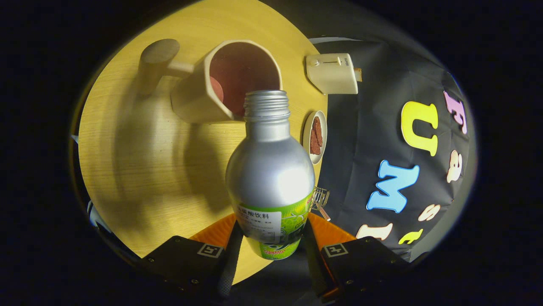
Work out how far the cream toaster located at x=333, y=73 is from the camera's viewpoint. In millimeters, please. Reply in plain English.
In this image, the depth of the cream toaster located at x=333, y=73 is roughly 346 millimeters.

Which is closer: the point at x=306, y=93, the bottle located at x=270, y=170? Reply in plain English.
Between the point at x=306, y=93 and the bottle located at x=270, y=170, the one more in the foreground is the bottle located at x=270, y=170.

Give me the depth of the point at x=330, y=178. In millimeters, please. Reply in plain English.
Seen from the camera, the point at x=330, y=178 lies at a depth of 716 millimeters.

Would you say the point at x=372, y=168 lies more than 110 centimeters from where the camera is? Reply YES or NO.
NO.

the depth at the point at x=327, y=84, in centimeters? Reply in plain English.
From the viewpoint of this photo, the point at x=327, y=84 is 41.3 centimeters away.

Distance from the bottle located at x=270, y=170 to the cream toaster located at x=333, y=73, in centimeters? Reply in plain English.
The cream toaster located at x=333, y=73 and the bottle located at x=270, y=170 sit about 46.8 centimeters from each other.

